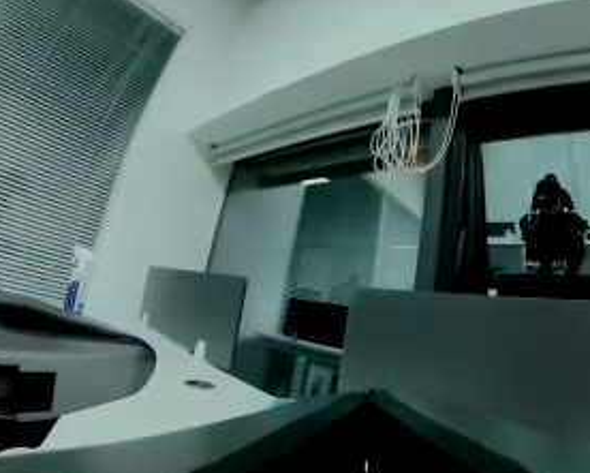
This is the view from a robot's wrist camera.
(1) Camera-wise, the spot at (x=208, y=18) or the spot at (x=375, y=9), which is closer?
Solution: That's the spot at (x=375, y=9).
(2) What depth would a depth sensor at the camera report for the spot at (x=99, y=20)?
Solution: The depth is 1.42 m.
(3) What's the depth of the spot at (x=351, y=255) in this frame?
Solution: Depth: 1.65 m.
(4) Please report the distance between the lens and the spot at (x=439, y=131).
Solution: Roughly 0.93 m from the viewpoint.
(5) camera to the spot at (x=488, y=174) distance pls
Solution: It's roughly 1.06 m from the lens.
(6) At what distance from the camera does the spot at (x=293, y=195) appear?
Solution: That's 2.09 m.
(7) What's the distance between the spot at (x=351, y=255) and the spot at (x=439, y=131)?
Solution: About 0.86 m apart.
